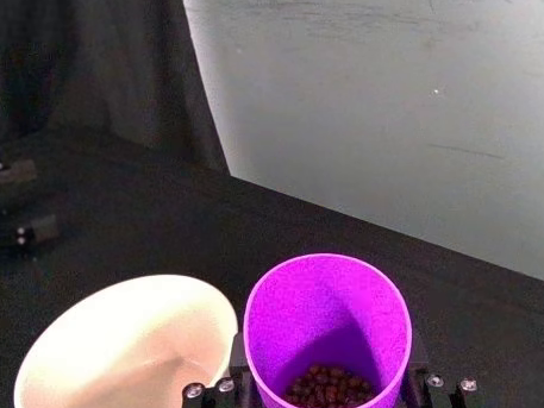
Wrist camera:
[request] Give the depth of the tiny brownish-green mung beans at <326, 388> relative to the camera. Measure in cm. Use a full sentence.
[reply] Seen from the camera, the tiny brownish-green mung beans at <326, 388> lies at a depth of 17.3 centimetres.
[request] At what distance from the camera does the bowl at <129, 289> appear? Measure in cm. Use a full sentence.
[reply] From the viewpoint of this photo, the bowl at <129, 289> is 35.0 centimetres away.
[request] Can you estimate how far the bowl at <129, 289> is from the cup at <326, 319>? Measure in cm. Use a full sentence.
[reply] Between the cup at <326, 319> and the bowl at <129, 289>, the distance is 21.8 centimetres.
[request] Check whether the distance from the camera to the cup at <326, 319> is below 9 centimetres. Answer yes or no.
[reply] no
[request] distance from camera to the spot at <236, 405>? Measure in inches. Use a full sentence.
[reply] Looking through the camera, the spot at <236, 405> is about 5.4 inches away.
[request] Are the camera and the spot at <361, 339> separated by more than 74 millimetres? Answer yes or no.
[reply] yes
